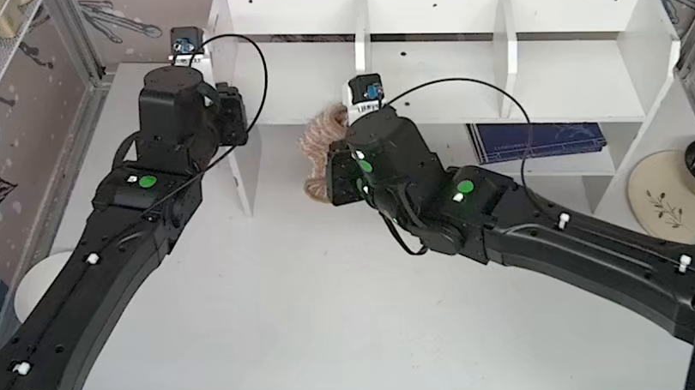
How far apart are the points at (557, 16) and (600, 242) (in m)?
0.439
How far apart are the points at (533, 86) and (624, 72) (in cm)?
13.7
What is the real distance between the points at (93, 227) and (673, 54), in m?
0.676
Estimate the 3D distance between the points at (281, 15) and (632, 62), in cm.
49.5
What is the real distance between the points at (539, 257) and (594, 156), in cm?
44.3
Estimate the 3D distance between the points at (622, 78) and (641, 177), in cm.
25.7
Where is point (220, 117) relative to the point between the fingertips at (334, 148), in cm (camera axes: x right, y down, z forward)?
-12.7, -4.0, -9.0
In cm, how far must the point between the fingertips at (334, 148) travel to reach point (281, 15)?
20.6
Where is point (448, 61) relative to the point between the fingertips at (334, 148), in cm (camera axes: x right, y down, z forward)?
16.0, -12.1, 8.8
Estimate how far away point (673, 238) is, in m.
0.980
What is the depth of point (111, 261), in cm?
50.9
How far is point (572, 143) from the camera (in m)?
0.925
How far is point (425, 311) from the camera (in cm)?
92.1
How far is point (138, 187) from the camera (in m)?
0.575
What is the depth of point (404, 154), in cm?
58.7
